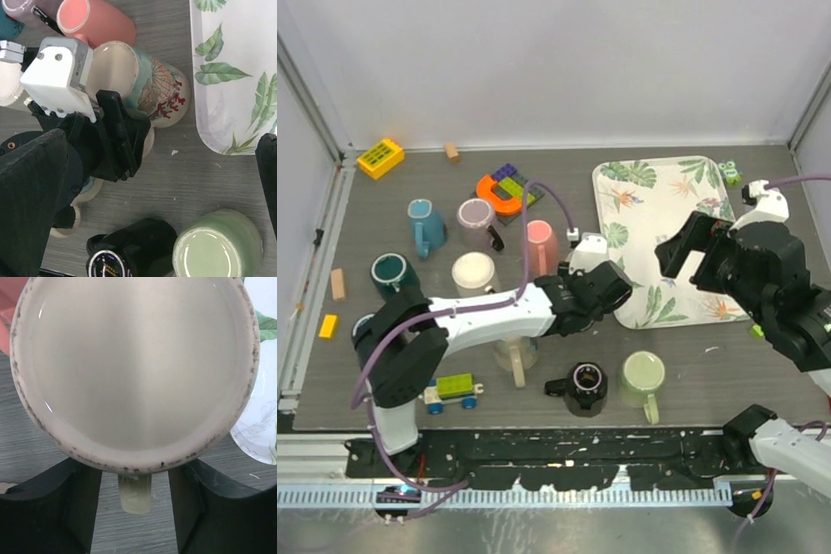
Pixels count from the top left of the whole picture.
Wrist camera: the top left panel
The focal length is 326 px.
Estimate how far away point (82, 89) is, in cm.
26.6
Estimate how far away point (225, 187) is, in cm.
41.8
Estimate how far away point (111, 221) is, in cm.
47.9
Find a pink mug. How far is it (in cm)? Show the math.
Location: (93, 22)
Endpoints: (59, 5), (134, 42)
Apparent size = √((134 − 59)² + (42 − 5)²) = 84 px
Actual size ≈ 12.1 cm
Distance = focal length × actual size ÷ apparent size = 326 × 12.1 ÷ 84 = 47.0 cm
